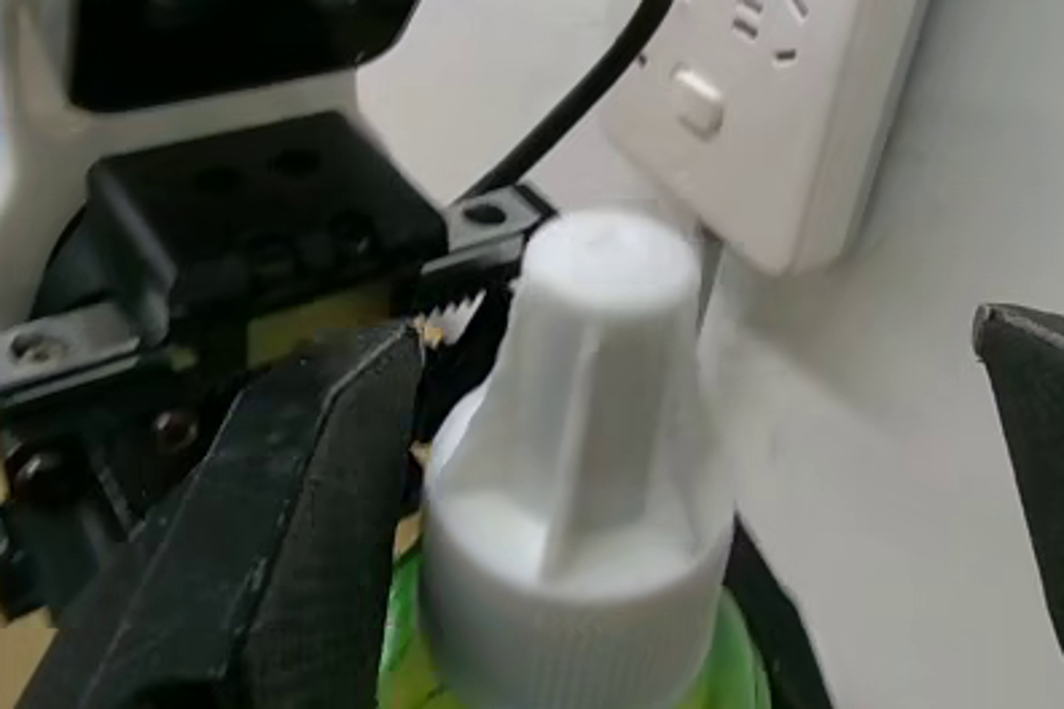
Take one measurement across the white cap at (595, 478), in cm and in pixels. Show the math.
Real size ≈ 2.8 cm
Edge pixels: (431, 471), (732, 484)
Size in pixels = √((732 − 431)² + (484 − 471)²) = 301 px
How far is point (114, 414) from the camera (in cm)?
12.9
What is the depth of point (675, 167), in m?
0.29
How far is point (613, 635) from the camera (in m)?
0.09
